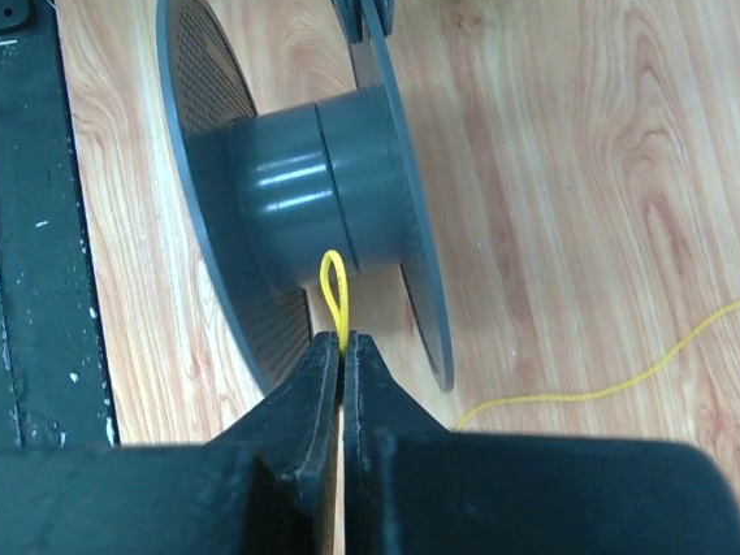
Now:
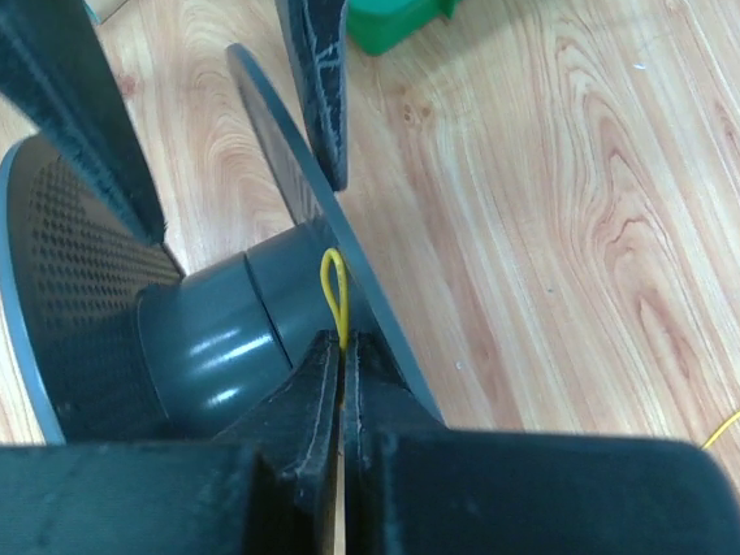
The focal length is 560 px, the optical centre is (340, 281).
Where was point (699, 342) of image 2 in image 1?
[696, 244]
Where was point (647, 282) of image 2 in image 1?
[657, 188]
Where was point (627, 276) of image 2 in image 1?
[640, 181]
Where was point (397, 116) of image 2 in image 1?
[450, 23]
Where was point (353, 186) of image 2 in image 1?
[404, 84]
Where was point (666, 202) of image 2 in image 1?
[688, 117]
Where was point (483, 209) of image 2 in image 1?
[517, 112]
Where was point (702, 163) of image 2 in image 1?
[730, 83]
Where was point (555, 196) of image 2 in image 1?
[585, 105]
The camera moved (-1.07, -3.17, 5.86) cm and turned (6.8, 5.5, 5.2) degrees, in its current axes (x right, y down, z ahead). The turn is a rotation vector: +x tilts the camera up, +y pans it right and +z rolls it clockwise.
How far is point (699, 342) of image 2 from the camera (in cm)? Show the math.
In image 1: (696, 244)
Lens distortion: small
With the camera's turn undone = (696, 244) rotated by (-6.8, -5.5, -5.2) degrees = (622, 283)
Disparity in x = 622 - 699 = -77 px
Pixels from centre = 622 - 340 = 282 px
Depth = (focal length * move right - pixels from centre * move ahead) / disparity = (560 * (-1.07) - 282 * 5.86) / (-77) = (-599.2 - 1652.52) / (-77) = -2251.72 / (-77) = 29.2 cm
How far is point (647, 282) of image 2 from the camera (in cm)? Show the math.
In image 1: (657, 188)
Lens distortion: small
With the camera's turn undone = (657, 188) rotated by (-6.8, -5.5, -5.2) degrees = (579, 234)
Disparity in x = 579 - 647 = -68 px
Pixels from centre = 579 - 340 = 239 px
Depth = (focal length * move right - pixels from centre * move ahead) / disparity = (560 * (-1.07) - 239 * 5.86) / (-68) = (-599.2 - 1400.54) / (-68) = -1999.74 / (-68) = 29.4 cm
